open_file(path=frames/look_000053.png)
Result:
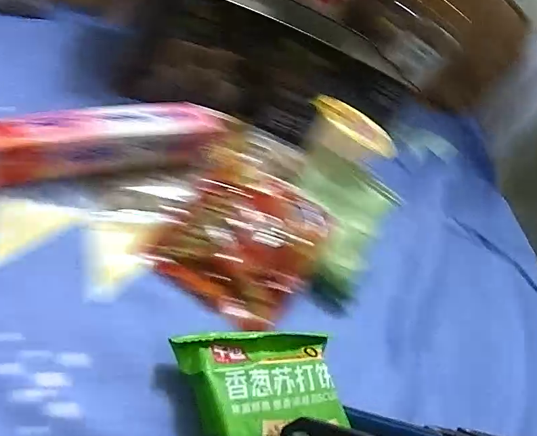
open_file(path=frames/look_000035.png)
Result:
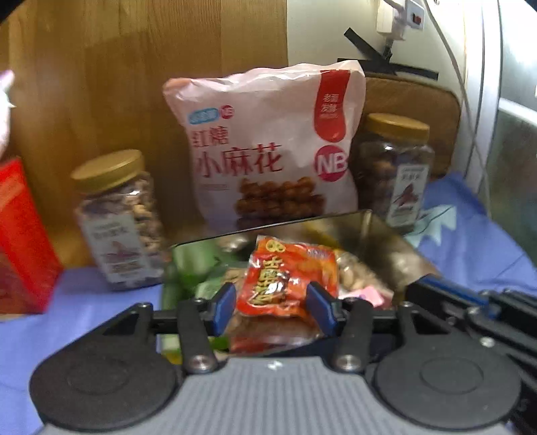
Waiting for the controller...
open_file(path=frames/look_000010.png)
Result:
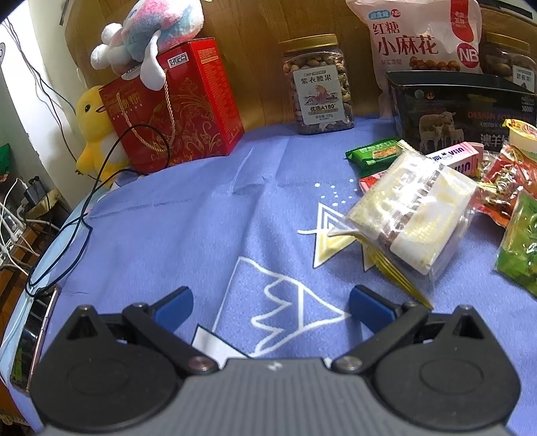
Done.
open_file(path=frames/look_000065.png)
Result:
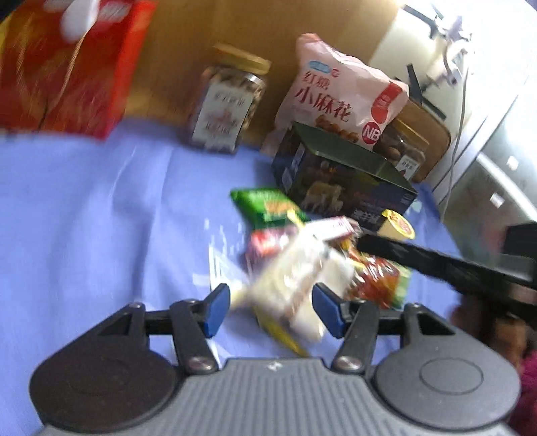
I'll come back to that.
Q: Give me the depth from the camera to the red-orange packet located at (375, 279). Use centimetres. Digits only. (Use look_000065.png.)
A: 24.3
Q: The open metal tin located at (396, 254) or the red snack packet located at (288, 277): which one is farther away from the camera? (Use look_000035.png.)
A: open metal tin
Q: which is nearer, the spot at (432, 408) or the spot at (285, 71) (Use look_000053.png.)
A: spot at (432, 408)
